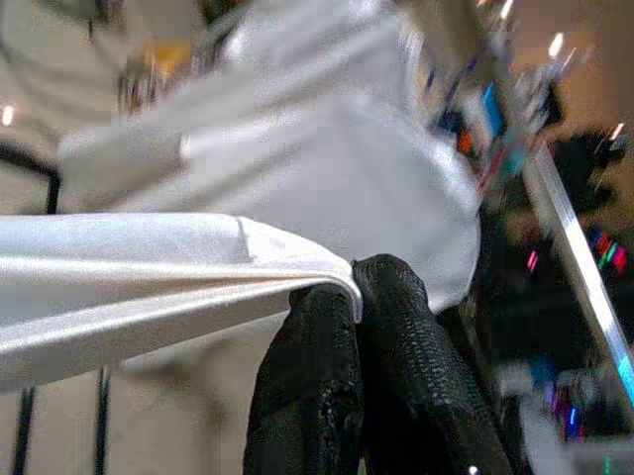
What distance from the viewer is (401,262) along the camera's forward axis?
0.086 m

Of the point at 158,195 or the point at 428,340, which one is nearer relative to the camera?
the point at 428,340

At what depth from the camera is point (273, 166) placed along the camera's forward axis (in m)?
0.536

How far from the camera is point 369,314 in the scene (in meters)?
0.075

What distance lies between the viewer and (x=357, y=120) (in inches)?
19.35

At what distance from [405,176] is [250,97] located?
0.245 meters

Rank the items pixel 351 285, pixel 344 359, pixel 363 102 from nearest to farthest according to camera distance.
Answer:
pixel 344 359
pixel 351 285
pixel 363 102

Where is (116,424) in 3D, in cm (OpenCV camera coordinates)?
(-43.6, 42.0, 85.4)

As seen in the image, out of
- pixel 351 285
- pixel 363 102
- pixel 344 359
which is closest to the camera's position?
pixel 344 359

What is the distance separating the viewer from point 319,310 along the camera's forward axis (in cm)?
7.2

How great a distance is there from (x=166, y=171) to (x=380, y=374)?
62.3 centimetres

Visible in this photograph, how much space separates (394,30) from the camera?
20.25 inches

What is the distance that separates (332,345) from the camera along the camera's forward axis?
0.206 ft

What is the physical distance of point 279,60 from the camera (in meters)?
0.542

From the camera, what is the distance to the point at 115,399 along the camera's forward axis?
86.9 centimetres

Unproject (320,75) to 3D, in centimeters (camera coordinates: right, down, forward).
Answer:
(0.4, -21.3, 54.3)

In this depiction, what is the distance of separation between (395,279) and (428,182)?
0.441m

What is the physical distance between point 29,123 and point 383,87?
79.9 cm

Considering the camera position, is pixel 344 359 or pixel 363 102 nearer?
pixel 344 359

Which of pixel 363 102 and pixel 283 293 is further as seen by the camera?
pixel 363 102

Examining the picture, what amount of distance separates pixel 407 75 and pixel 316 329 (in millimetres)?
532

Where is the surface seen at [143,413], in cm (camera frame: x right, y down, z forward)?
(-40.4, 42.4, 91.3)

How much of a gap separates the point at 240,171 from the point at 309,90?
148mm
